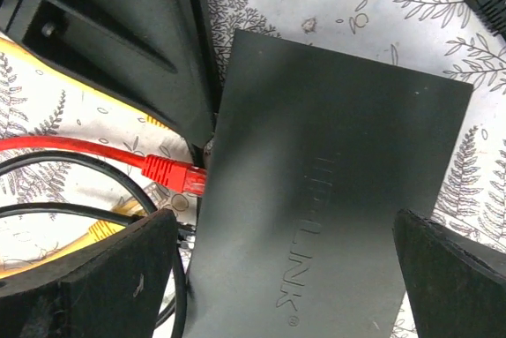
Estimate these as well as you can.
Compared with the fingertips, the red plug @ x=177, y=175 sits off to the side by 5.0 cm to the left.
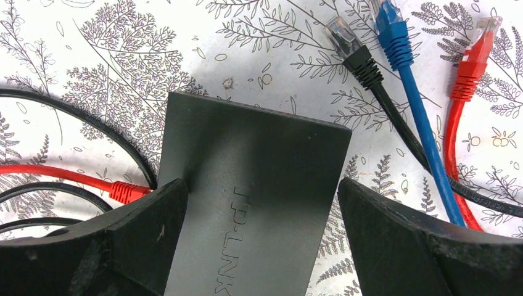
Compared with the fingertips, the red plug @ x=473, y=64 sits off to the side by 11.2 cm to the right.
